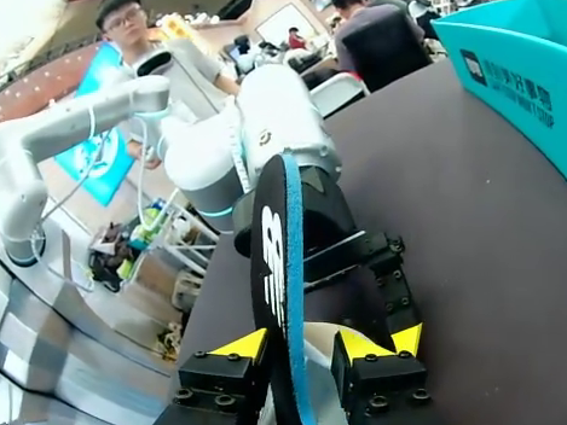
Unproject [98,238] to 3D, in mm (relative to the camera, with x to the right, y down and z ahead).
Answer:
(-1817, 198, 2002)

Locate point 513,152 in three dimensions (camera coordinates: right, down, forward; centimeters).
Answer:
(26.6, -8.1, 20.3)

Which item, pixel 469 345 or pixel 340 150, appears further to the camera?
pixel 340 150

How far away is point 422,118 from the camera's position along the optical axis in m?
0.38

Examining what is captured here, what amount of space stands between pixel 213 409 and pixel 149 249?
206.4 centimetres

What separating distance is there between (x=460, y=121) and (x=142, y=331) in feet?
8.78

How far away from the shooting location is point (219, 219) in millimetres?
353

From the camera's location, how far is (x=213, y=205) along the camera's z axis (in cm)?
32.8

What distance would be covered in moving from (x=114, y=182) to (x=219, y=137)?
1644mm

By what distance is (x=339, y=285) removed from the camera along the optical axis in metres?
0.27

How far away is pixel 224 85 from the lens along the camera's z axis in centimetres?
98.1

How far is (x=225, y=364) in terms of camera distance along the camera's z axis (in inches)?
2.93

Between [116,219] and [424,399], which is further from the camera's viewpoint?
[116,219]

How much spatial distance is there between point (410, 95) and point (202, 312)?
24.51 inches

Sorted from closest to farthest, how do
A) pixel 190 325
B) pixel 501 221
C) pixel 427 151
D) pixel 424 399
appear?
pixel 424 399 → pixel 501 221 → pixel 427 151 → pixel 190 325

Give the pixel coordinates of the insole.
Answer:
(277, 279)

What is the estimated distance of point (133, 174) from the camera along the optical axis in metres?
2.54

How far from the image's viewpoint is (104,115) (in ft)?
1.39
